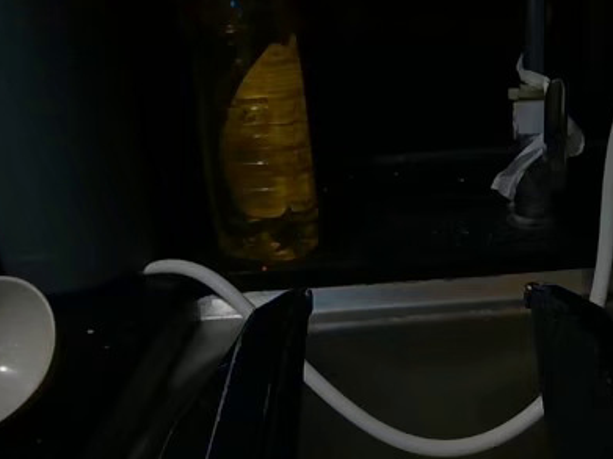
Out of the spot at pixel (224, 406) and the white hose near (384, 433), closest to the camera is the spot at pixel (224, 406).
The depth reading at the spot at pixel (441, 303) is 16.6in.
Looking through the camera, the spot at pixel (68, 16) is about 15.6in away.
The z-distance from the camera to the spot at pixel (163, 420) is 14.4in.
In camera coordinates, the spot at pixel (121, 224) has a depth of 17.6in.
